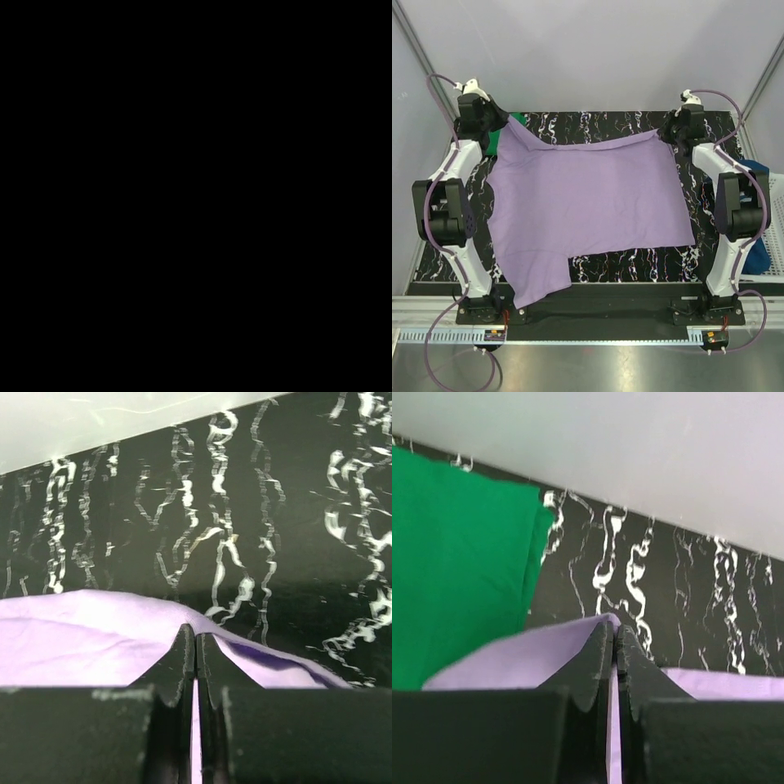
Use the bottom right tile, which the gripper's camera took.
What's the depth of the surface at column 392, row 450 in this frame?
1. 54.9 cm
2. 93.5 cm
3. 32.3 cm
3.
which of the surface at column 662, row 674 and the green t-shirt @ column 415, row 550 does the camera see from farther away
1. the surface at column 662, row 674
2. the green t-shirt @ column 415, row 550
2.
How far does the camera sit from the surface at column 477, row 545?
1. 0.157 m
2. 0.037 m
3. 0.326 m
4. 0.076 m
3.
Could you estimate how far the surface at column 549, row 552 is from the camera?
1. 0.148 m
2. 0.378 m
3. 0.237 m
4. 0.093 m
2.
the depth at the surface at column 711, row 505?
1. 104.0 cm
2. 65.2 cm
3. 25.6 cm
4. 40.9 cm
4.
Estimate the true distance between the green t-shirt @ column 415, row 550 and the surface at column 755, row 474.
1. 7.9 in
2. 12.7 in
2.
